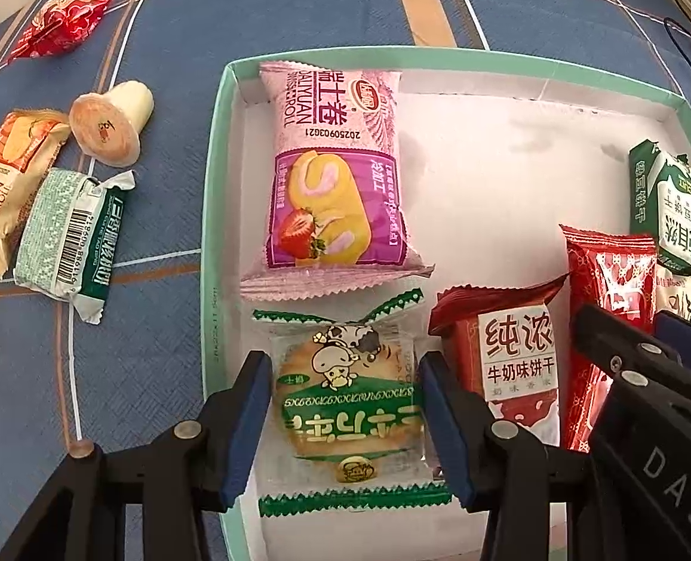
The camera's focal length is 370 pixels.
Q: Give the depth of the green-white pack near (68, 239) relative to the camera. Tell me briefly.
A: 12.5 cm.
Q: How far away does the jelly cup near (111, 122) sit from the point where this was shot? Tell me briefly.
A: About 13.7 cm from the camera.
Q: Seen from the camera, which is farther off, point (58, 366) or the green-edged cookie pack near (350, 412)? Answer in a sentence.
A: Point (58, 366) sits farther back.
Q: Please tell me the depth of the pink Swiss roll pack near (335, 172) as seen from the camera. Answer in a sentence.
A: The camera is 11.5 cm from the pink Swiss roll pack near (335, 172).
